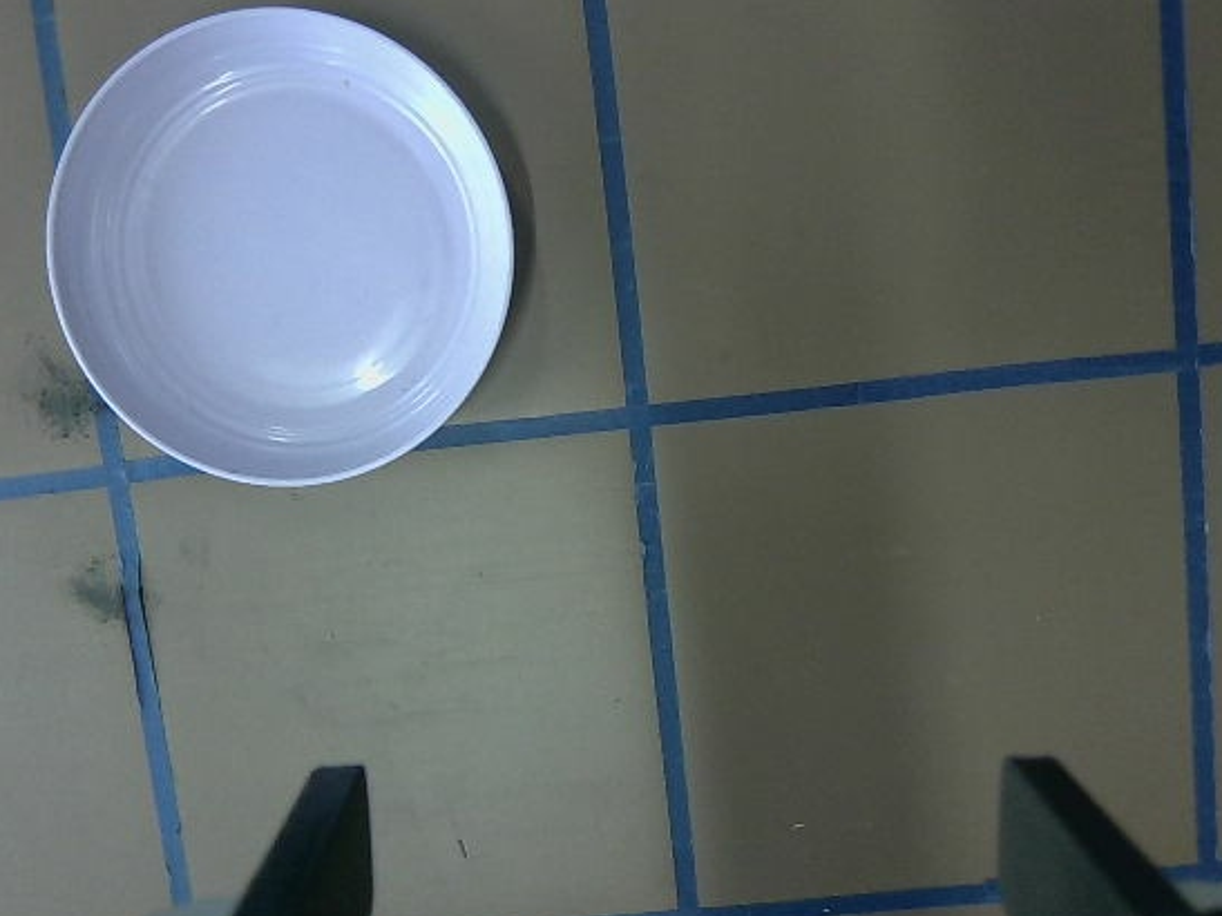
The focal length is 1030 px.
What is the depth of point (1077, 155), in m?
0.45
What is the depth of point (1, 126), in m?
0.46
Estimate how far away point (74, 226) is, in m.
0.44
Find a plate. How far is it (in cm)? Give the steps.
Pixel: (280, 215)
Endpoints: (280, 7), (280, 483)
Size in pixels = 483 - 7 = 476 px
True size ≈ 20.0 cm
Distance = focal length · true size / size in pixels = 1030 · 20.0 / 476 = 43.3 cm
